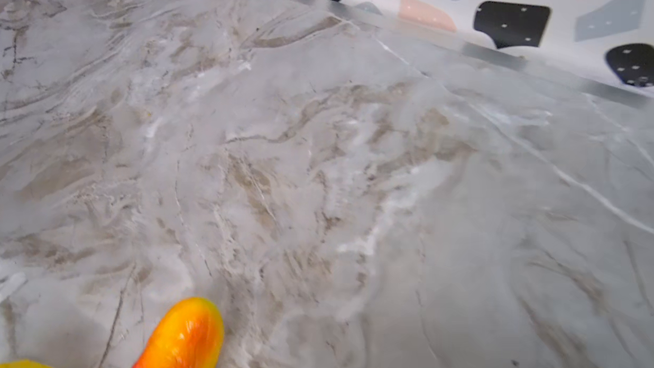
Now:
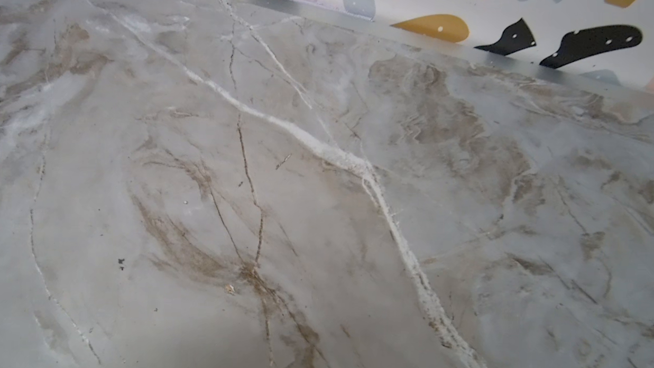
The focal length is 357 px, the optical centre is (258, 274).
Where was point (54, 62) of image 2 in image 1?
[419, 146]
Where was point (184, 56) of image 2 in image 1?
[552, 154]
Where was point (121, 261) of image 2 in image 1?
[516, 364]
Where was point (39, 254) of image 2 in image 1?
[431, 338]
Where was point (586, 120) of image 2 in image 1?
out of view
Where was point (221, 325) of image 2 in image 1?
out of view
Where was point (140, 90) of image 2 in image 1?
[509, 185]
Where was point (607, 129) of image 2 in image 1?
out of view
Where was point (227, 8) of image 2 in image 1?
[591, 106]
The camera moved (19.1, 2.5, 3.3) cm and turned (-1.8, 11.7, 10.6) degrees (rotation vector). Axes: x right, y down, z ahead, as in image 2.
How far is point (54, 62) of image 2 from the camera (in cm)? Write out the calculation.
Match in image 1: (419, 146)
Lens distortion: small, but non-square pixels can throw off triangulation
Estimated depth ≈ 25.2 cm
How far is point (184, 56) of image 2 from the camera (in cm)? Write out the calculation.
Match in image 1: (552, 154)
Lens distortion: small, but non-square pixels can throw off triangulation
Estimated depth ≈ 25.7 cm
